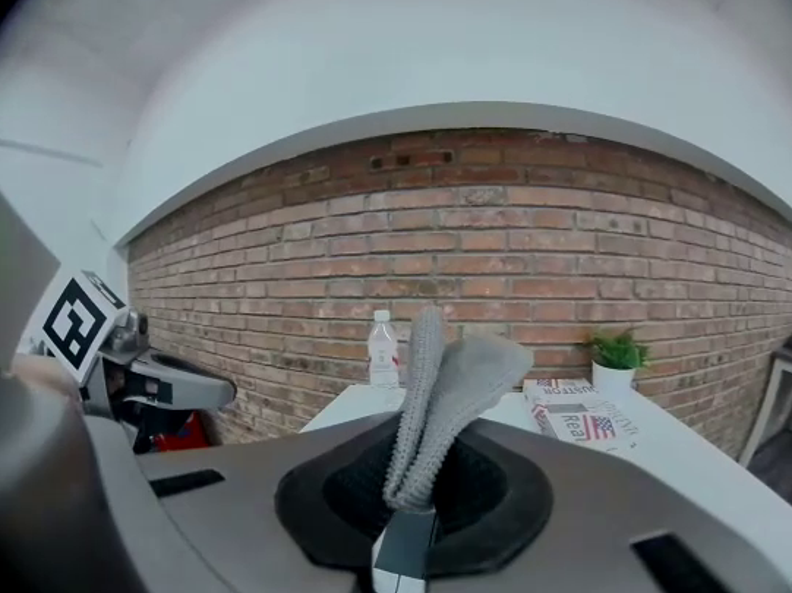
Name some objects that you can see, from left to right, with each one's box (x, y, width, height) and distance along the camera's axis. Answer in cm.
- clear plastic bottle: [367, 310, 33, 78]; 44.6 cm
- folded newspaper: [523, 379, 117, 73]; 36.9 cm
- green potted plant: [589, 329, 60, 66]; 38.8 cm

